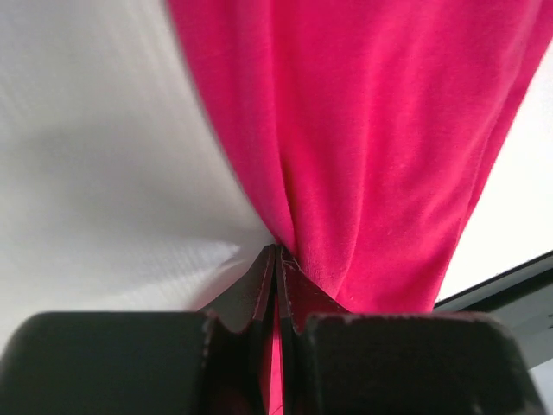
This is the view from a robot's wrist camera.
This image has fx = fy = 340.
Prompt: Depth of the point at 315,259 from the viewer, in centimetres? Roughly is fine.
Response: Relative to the camera, the point at 315,259 sits at a depth of 15 cm.

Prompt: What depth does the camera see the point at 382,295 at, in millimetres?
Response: In camera coordinates, the point at 382,295 has a depth of 175 mm.

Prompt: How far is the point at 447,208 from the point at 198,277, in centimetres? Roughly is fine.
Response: The vector from the point at 447,208 to the point at 198,277 has a length of 12 cm.

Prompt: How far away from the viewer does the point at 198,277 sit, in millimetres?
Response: The camera sees the point at 198,277 at a depth of 144 mm.

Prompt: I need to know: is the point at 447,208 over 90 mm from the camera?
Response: Yes

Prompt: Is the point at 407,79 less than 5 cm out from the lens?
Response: No

